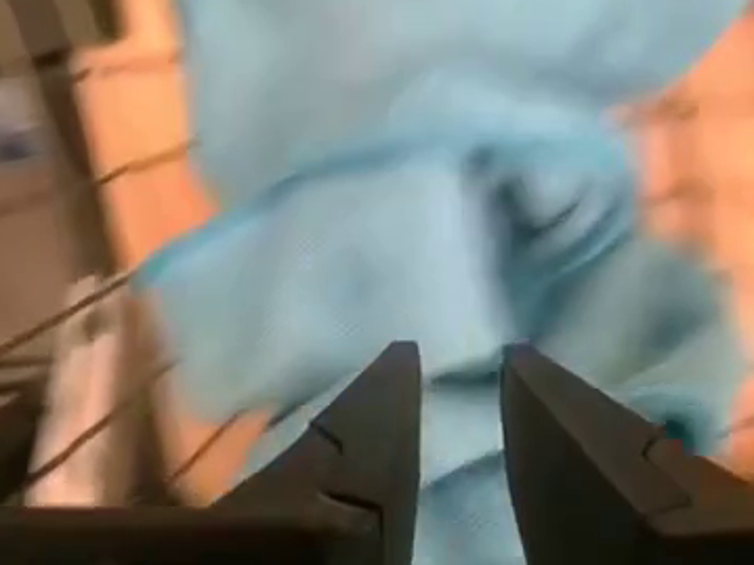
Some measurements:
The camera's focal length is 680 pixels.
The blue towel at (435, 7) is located 13 cm from the end effector's fingertips.
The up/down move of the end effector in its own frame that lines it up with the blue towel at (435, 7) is 5 cm up.
